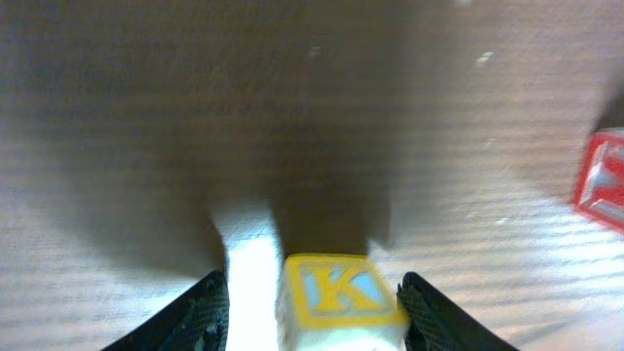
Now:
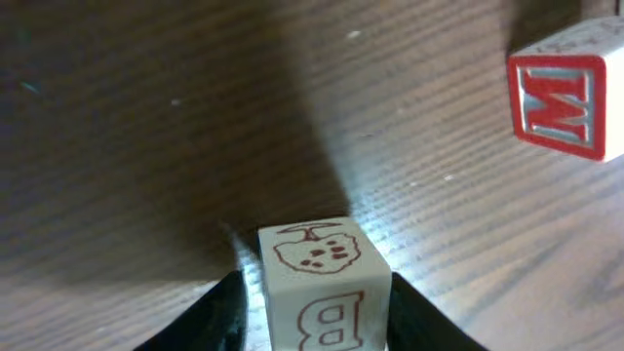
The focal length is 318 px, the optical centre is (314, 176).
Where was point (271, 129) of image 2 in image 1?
[380, 111]
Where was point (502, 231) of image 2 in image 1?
[523, 292]
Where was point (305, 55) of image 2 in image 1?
[438, 57]
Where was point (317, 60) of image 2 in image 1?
[445, 67]
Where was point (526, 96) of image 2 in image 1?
[602, 170]
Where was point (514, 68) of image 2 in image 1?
[597, 143]
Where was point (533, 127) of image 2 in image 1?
[594, 202]
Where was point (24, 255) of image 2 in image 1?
[104, 139]
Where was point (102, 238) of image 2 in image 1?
[183, 151]
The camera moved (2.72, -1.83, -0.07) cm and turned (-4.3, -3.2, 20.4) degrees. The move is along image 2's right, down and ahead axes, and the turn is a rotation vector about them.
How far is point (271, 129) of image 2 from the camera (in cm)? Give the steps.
Same point in image 1: (380, 111)
Lens distortion: small
Without the rotation = (380, 111) rotated by (4.3, 3.2, -20.4) degrees = (368, 62)
Parallax in x = 368 - 271 = 97 px
Pixels from centre = 368 - 314 = 54 px
Depth = (focal length * move right - pixels from centre * move ahead) / parallax = (318 * 2.72 - 54 * (-0.07)) / 97 = (864.96 - (-3.78)) / 97 = 868.74 / 97 = 9.0 cm
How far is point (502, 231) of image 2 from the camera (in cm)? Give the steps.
Same point in image 1: (523, 292)
Lens distortion: small
Without the rotation = (523, 292) rotated by (4.3, 3.2, -20.4) degrees = (570, 186)
Parallax in x = 570 - 502 = 68 px
Pixels from centre = 570 - 314 = 256 px
Depth = (focal length * move right - pixels from centre * move ahead) / parallax = (318 * 2.72 - 256 * (-0.07)) / 68 = (864.96 - (-17.92)) / 68 = 882.88 / 68 = 13.0 cm
